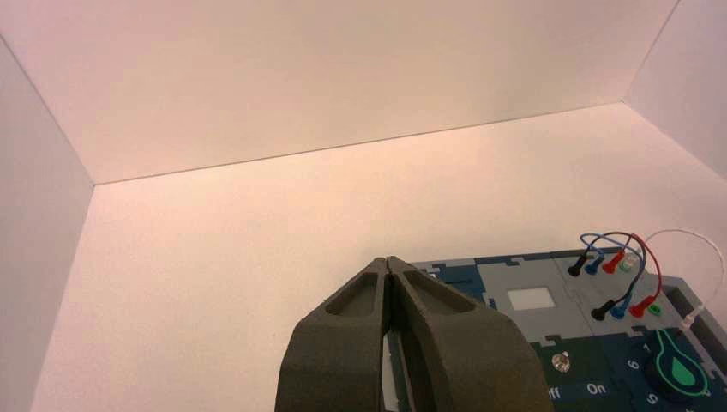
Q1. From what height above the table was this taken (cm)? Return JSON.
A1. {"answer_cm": 46.0}

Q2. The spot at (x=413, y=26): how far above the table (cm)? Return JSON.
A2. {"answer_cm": 21.1}

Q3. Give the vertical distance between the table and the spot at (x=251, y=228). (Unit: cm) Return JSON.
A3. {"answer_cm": 0.0}

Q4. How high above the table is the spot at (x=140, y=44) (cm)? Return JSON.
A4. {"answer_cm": 22.3}

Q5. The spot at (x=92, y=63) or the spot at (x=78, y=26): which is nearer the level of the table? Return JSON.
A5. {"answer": "spot at (x=92, y=63)"}

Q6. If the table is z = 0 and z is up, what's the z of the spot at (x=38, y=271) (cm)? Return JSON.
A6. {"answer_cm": 4.9}

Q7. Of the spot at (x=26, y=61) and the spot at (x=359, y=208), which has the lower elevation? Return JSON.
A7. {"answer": "spot at (x=359, y=208)"}

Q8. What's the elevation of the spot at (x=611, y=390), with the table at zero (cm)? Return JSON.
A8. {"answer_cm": 8.8}

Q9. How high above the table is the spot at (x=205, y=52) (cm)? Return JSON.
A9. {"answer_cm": 20.3}

